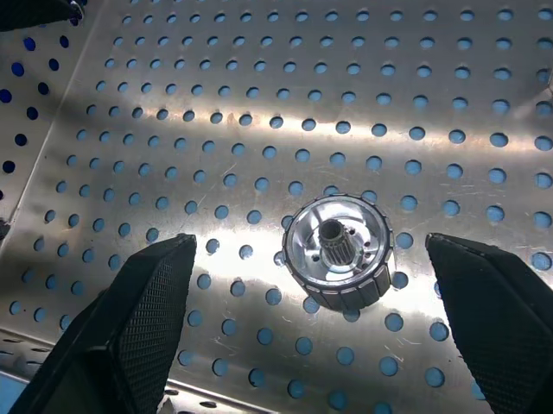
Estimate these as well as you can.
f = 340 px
Along the viewing direction, how far away is pixel <524, 131>?

Maybe 17.7 centimeters.

how far between pixel <85, 291> and pixel <470, 72>

Roughly 25.7 centimeters in a straight line.

need distance pixel <207, 361> to pixel <156, 183>

Estimated: 10.9 centimeters.

